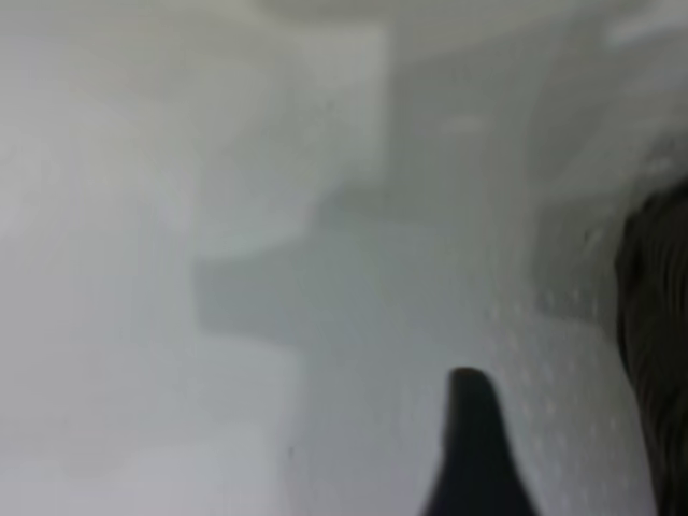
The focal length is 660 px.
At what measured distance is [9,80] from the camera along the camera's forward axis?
169 millimetres

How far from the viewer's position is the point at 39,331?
0.191m

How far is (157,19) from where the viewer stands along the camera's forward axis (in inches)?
6.46

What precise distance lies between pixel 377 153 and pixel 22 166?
94mm

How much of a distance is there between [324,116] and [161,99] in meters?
0.042

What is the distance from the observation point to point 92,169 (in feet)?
0.577

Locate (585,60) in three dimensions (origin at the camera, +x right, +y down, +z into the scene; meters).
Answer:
(0.058, -0.051, 0.165)

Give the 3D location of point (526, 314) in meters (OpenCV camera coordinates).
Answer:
(0.050, 0.014, 0.188)

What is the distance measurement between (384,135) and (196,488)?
12.3cm

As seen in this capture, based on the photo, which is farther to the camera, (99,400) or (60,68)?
(99,400)

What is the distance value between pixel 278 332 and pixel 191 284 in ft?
0.092

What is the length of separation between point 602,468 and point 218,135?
0.151 metres

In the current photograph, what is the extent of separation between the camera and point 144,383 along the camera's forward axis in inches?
7.70

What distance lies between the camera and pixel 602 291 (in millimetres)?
186

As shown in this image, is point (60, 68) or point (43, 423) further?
point (43, 423)

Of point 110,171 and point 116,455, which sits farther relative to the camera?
point 116,455

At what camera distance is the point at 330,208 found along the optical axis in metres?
0.178

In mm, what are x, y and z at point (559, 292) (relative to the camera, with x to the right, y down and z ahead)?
(59, 8, 186)

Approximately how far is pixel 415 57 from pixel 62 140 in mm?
94

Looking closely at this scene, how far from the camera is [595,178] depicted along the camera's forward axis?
0.175 m

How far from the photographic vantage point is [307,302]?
0.612 feet
